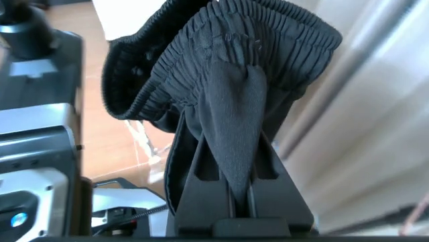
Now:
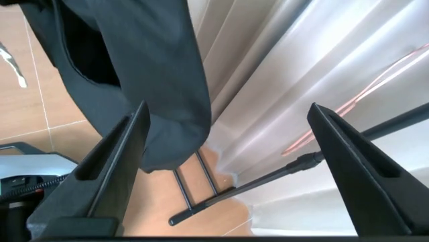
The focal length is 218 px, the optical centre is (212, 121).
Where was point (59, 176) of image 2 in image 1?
[148, 209]
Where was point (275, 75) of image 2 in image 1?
[355, 106]
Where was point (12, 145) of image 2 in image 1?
[115, 180]
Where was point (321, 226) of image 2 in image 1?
out of view
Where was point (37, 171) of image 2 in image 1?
[132, 203]
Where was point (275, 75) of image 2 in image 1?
[354, 107]
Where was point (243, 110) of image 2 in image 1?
[319, 144]
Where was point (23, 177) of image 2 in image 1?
[122, 208]
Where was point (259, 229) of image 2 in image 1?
out of view
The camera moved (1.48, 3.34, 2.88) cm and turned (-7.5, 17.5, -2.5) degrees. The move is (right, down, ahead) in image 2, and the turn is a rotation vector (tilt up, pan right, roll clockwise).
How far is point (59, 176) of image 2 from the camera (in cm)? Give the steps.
Match in image 1: (148, 209)
Lens distortion: small
Without the rotation = (148, 209) rotated by (7.5, -17.5, 2.5) degrees = (67, 183)
Shift in x = 67 - 59 = 8 px, too small to triangulate
Depth by eye ~ 77.4 cm
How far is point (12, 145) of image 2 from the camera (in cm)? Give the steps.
Match in image 1: (115, 180)
Lens distortion: small
Without the rotation = (115, 180) rotated by (7.5, -17.5, 2.5) degrees = (21, 153)
Shift in x = 21 - 12 = 9 px, too small to triangulate
Depth by eye ~ 79.2 cm
